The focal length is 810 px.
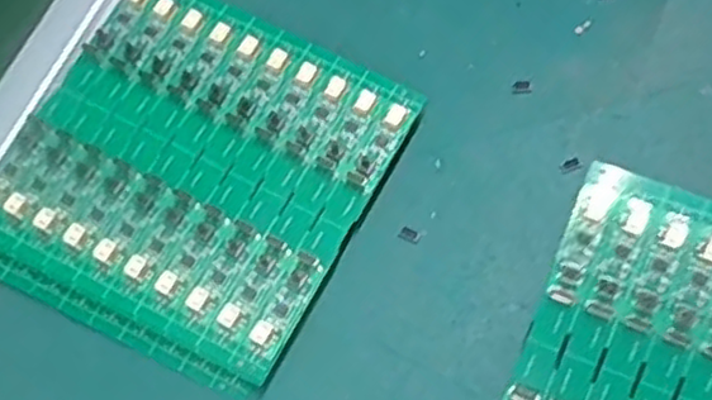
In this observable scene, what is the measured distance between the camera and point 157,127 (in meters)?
0.346

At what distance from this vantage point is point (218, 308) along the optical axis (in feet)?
1.024

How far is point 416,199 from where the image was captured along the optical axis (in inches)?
13.35

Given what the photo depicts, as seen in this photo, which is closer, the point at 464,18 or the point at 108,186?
the point at 108,186

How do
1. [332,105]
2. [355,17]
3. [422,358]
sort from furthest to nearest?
[355,17] > [332,105] > [422,358]

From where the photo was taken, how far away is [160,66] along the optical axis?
35.7 cm

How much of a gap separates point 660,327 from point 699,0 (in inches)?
6.70

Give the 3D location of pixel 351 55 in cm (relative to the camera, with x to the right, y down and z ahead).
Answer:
(-0.1, -6.4, 37.3)

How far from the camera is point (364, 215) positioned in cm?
32.9

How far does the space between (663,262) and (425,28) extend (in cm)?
15.9

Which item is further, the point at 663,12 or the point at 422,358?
the point at 663,12

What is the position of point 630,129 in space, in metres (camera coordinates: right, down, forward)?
(0.119, -0.030, 0.345)

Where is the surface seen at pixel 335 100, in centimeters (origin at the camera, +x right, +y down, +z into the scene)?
(-0.8, -4.1, 34.6)

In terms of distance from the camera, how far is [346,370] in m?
0.313

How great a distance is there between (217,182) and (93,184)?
50 millimetres

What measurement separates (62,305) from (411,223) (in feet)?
0.472

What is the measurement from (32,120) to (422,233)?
0.165 meters

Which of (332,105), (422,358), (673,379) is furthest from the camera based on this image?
(332,105)

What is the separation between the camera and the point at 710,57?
0.355 metres

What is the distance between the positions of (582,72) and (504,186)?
0.065 metres

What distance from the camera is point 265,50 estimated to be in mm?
358

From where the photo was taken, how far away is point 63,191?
0.337 m

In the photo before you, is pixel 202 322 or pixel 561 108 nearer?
pixel 202 322
